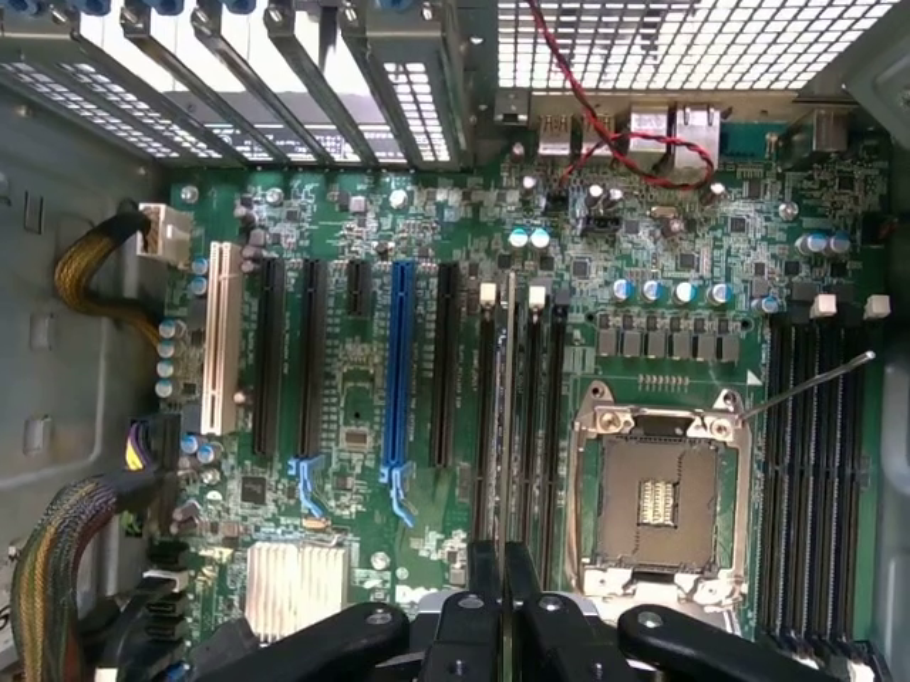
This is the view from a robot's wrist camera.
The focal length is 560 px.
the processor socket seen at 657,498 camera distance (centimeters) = 24.5
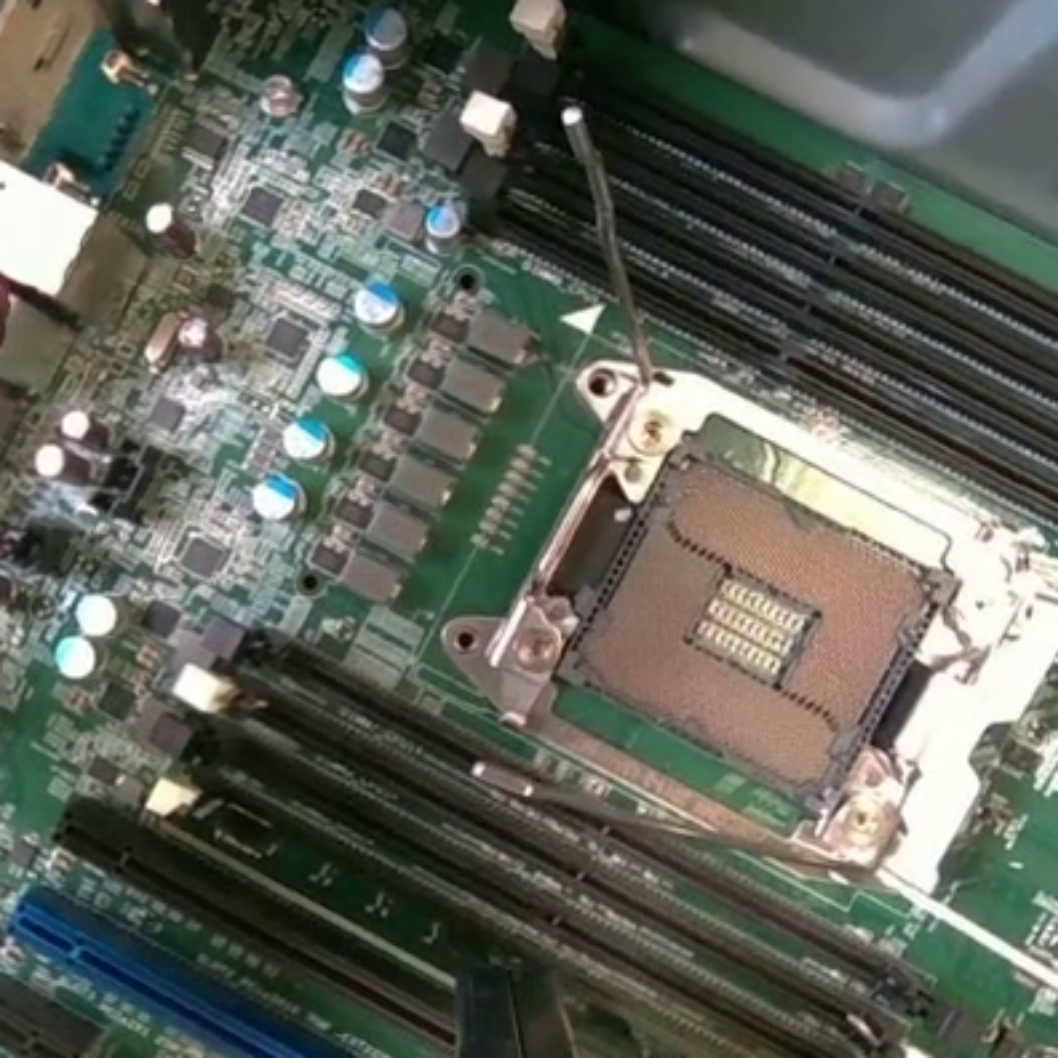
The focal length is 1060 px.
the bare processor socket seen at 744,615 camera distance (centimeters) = 20.4
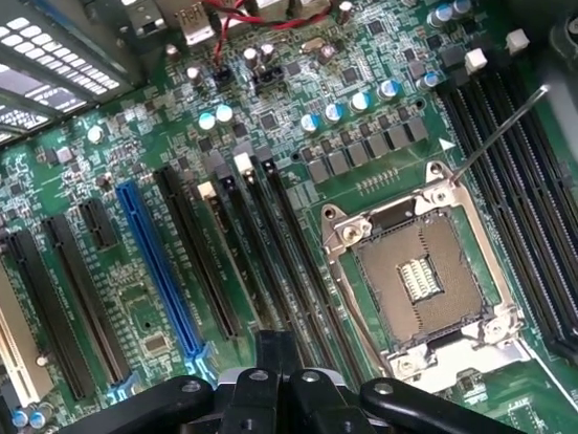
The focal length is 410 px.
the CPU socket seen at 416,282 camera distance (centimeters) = 20.5
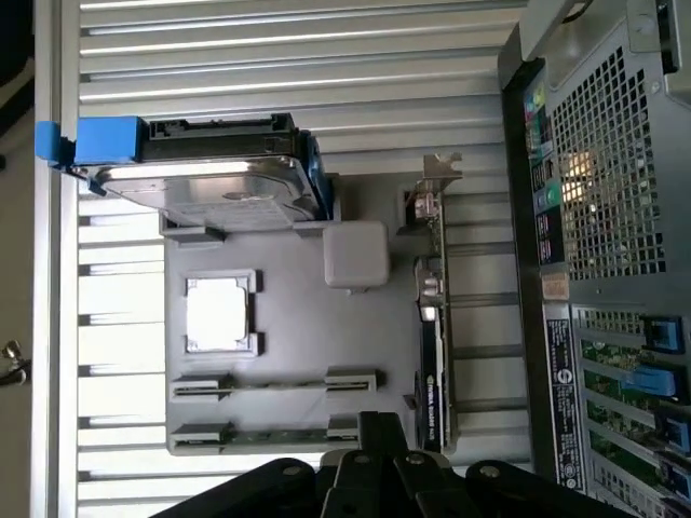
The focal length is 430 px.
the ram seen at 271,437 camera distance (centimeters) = 30.5
